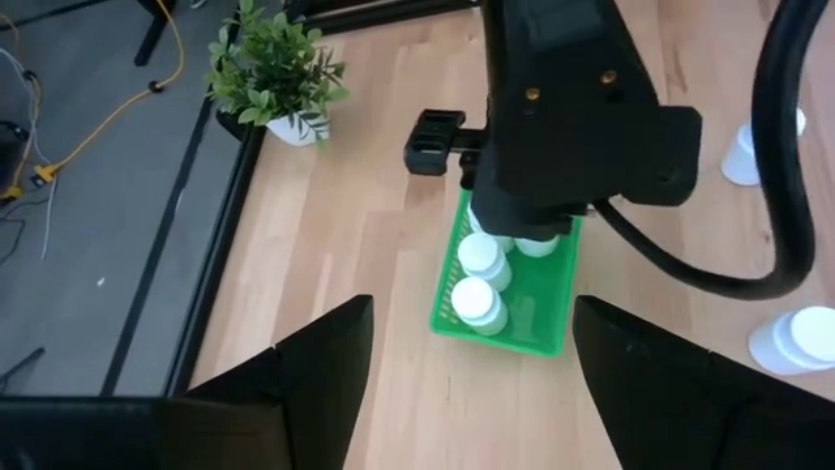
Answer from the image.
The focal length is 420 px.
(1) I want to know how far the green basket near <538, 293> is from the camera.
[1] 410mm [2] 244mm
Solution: 1
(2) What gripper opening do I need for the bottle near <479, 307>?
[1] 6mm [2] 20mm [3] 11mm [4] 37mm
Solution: 4
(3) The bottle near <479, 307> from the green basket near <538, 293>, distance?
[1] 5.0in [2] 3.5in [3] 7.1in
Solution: 2
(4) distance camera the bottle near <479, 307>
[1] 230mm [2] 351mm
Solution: 2
